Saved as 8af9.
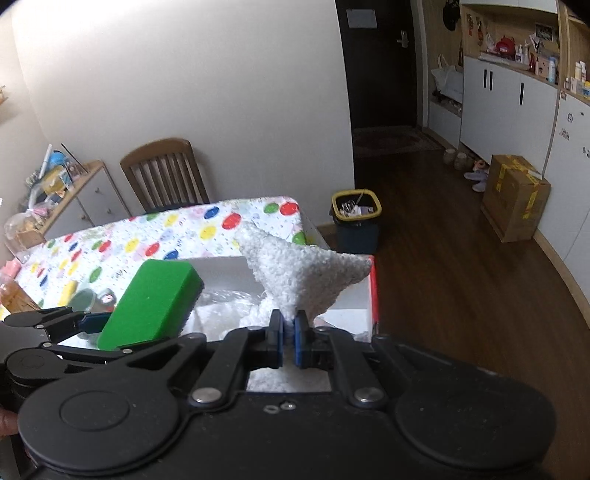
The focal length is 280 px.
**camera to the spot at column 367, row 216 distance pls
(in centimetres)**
approx. 120.4 cm

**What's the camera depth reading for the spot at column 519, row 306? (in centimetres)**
approx. 95.6 cm

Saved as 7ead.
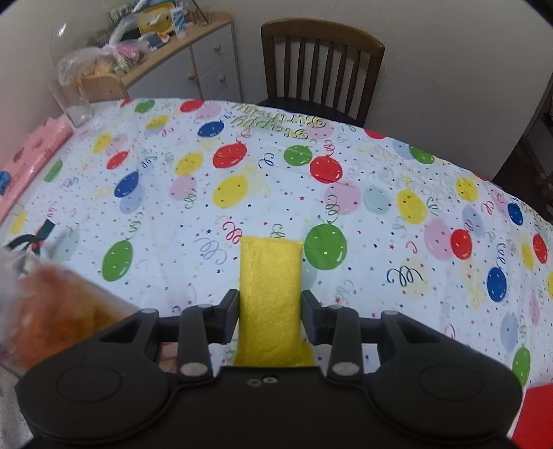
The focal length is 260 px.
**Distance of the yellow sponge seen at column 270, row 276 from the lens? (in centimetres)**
approx. 15.2 cm

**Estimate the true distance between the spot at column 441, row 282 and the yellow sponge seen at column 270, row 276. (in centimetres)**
approx. 18.9 cm

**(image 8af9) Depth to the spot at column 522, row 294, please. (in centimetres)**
approx. 99.6 cm

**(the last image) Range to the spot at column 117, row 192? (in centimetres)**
approx. 29.8 cm

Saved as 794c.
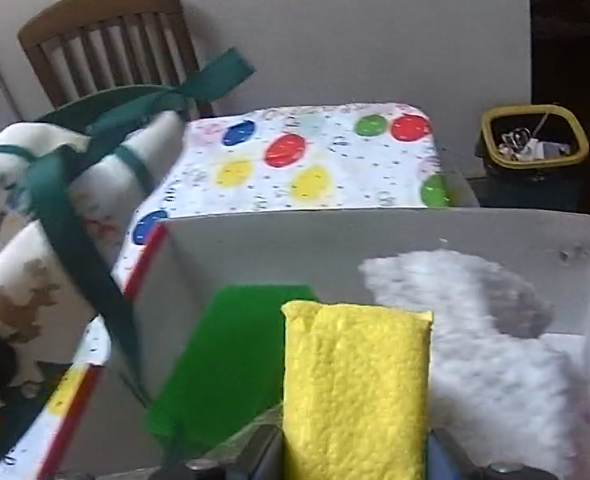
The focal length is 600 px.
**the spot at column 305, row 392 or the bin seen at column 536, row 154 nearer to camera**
the spot at column 305, row 392

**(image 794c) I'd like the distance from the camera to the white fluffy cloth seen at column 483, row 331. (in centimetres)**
approx. 25.1 cm

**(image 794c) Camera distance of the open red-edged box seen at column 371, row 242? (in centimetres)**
approx. 34.9 cm

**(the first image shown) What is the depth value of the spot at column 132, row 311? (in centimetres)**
approx. 20.1 cm

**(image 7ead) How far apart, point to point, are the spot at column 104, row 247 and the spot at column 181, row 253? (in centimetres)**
approx. 10.5 cm

